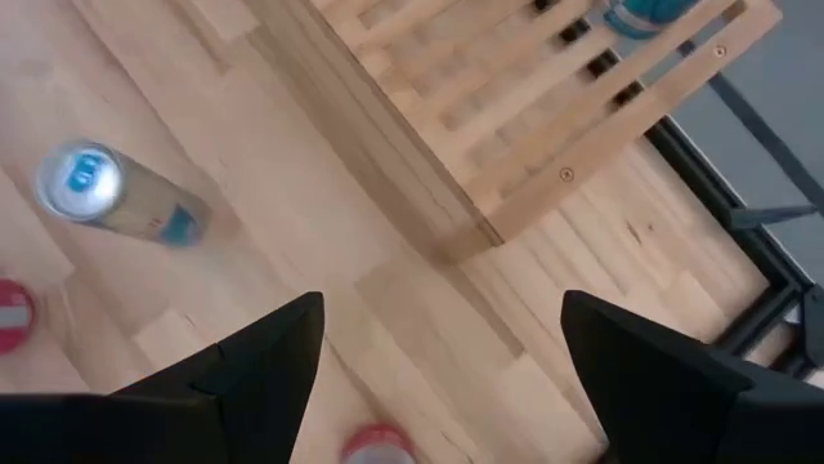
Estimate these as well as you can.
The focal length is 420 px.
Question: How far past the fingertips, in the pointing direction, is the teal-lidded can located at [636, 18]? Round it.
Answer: Around 0.18 m

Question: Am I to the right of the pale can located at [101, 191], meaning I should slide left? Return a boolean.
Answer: True

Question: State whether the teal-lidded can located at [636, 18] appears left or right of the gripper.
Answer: Right

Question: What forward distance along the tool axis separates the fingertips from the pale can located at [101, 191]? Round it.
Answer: Around 0.15 m

